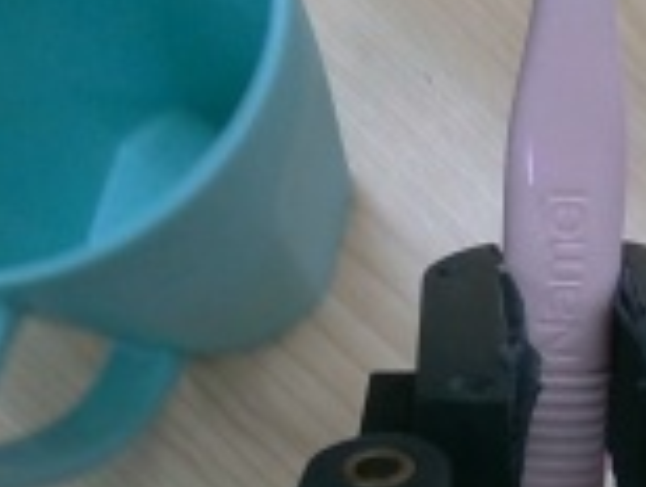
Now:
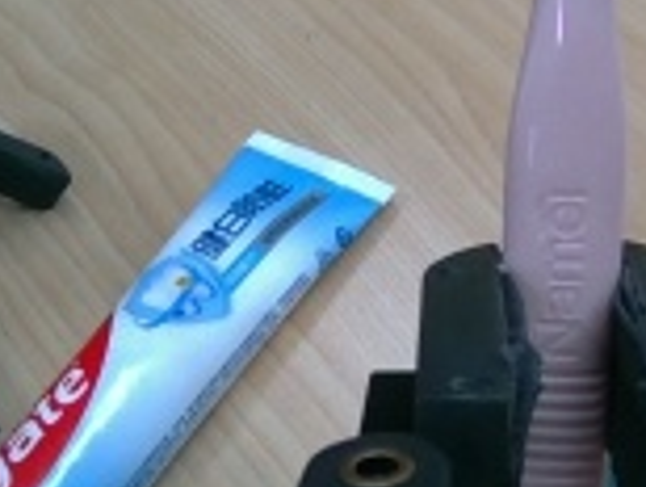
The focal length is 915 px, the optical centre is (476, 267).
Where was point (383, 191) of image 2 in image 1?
out of view
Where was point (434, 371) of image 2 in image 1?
on the gripper
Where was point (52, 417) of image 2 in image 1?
out of view
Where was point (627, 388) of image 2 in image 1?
on the gripper
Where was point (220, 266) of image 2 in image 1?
out of view
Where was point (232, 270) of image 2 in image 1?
out of view
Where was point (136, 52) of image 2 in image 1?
out of view
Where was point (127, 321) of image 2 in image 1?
out of view
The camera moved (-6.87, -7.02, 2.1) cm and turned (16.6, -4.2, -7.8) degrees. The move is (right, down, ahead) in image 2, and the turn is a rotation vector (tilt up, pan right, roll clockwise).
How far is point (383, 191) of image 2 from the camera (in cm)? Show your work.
In image 1: out of view, so can't triangulate
Estimated depth ≈ 31.1 cm
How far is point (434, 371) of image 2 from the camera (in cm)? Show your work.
In image 1: it moves with the camera, so can't triangulate
Estimated depth ≈ 8.0 cm
